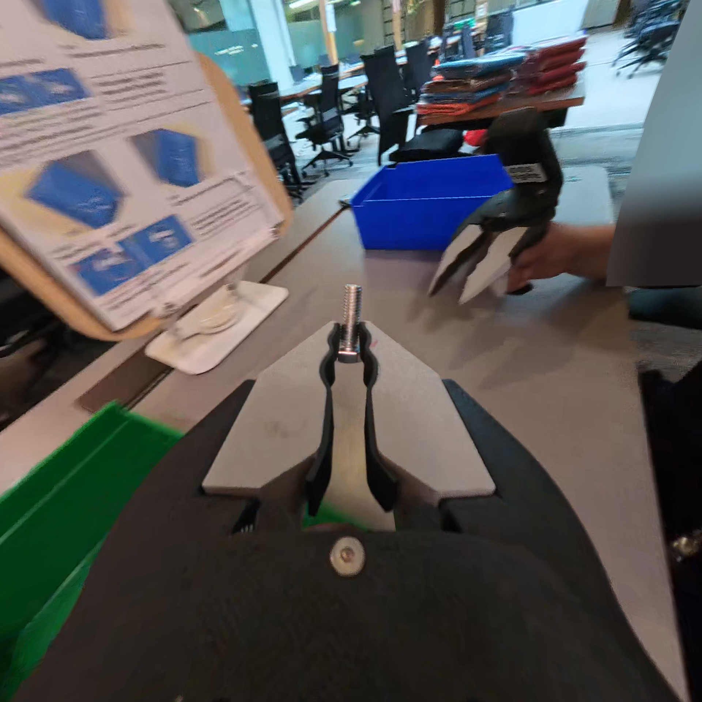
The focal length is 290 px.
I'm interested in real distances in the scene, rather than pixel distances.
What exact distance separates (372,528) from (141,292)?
1.149ft

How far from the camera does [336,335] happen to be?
4.94 inches

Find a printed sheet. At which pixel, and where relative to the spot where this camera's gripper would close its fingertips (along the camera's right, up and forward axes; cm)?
(114, 152), offset (-25.0, 19.6, 15.9)

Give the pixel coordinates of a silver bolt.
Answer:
[351,304]

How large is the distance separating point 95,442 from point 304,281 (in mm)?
404

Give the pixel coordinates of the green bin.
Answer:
[57, 494]

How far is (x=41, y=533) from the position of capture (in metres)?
0.254

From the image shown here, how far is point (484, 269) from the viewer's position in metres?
0.306

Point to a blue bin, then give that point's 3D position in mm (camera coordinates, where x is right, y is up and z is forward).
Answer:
(429, 205), at (133, 246, 498)

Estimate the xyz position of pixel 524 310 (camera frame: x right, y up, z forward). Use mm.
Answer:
(244, 56, 414)

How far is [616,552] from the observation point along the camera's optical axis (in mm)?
222

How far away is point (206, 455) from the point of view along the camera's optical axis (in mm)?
71

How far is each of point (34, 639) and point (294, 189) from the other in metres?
3.843

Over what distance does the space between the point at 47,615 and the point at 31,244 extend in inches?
13.04

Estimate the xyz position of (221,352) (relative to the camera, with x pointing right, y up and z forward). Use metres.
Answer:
(-0.206, -0.003, 0.466)

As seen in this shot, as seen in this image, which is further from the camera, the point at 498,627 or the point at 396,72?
the point at 396,72

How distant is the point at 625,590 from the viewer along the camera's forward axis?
20.7cm

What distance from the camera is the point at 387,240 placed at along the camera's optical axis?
58.6 centimetres

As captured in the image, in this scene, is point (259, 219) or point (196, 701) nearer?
point (196, 701)

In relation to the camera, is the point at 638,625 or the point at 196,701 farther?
the point at 638,625

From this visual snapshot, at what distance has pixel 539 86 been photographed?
147.0 cm
